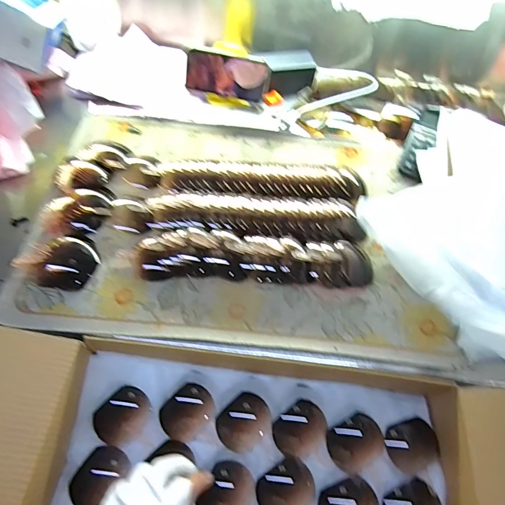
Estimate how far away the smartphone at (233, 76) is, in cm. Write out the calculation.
Opposite edges: (186, 67), (268, 84)
Actual size parallel to the image plane: about 15.2 cm
Apparent size = sqrt((268 - 186)^2 + (84 - 67)^2) = 84 px
Focal length: about 370 px
Depth = focal length * actual size / apparent size = 370 * 15.2 / 84 = 67.0 cm
